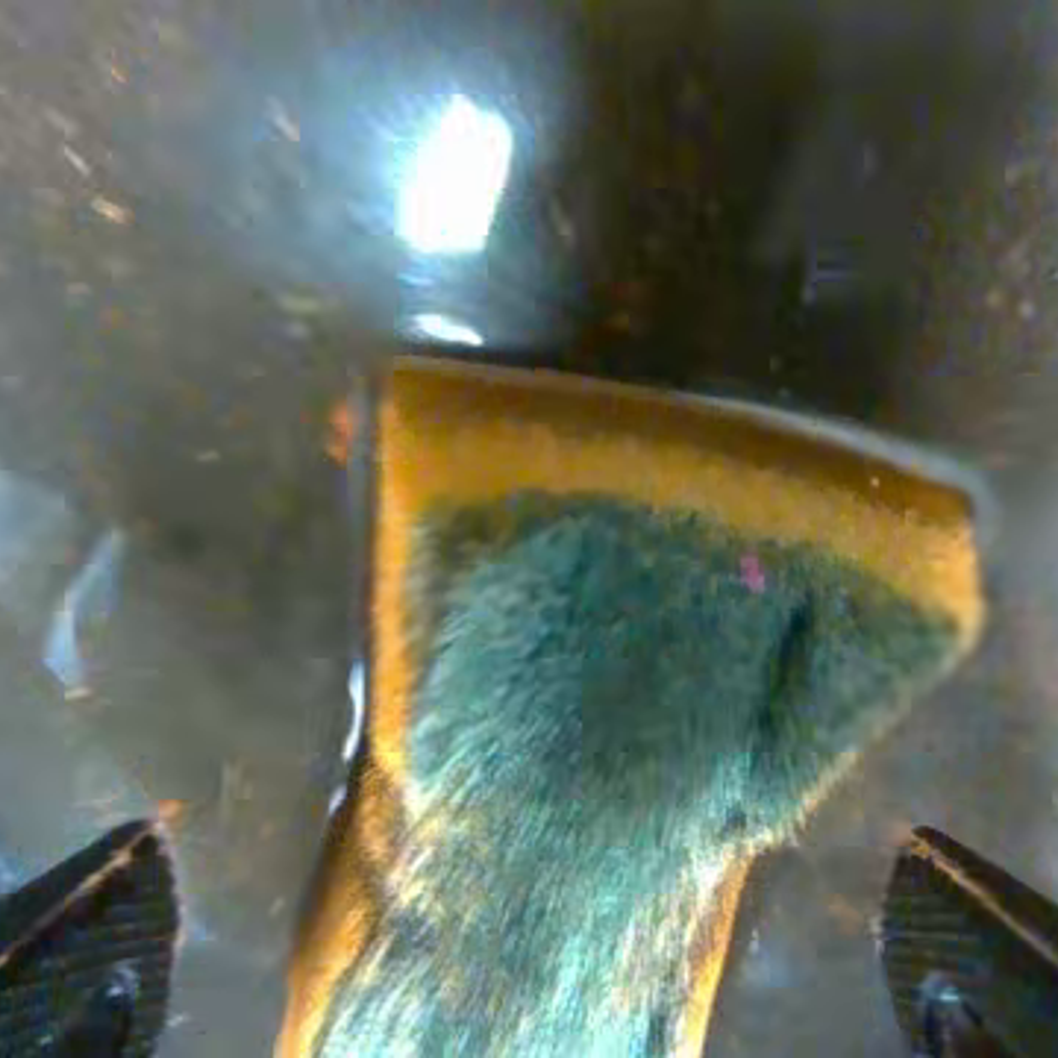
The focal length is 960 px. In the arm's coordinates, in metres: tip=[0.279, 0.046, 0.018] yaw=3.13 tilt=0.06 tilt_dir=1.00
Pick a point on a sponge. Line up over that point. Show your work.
Sponge: pixel (721, 515)
Going straight down, the gripper lands at: (531, 743)
Error right in the image ≈ 0.019 m
Error up in the image ≈ 0.033 m
Image right, in the arm's axes = (cos(yaw), sin(yaw)) = (cos(3.13), sin(3.13)) = (-1.000, 0.012)
Image up, in the arm's axes = (-sin(yaw), cos(yaw)) = (-0.012, -1.000)
Move = error right * image right + error up * image up = 0.019 * (-1.000, 0.012) + 0.033 * (-0.012, -1.000) = (-0.019, -0.033) m
Target = tip + move = (0.279, 0.046) + (-0.019, -0.033) = (0.260, 0.013) m
Length of the move = sqrt((-0.019)^2 + (-0.033)^2) = 0.038 m
Already lined up (within 0.02 m)? 0.038 >= 0.02, so no
